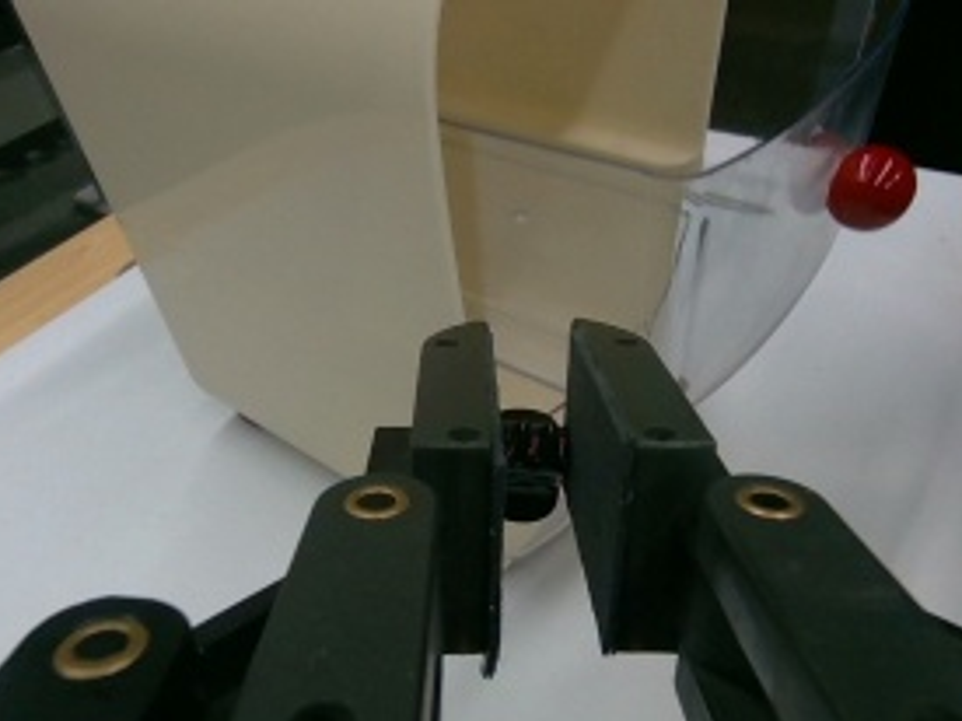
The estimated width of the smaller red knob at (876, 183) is 1.6 cm.
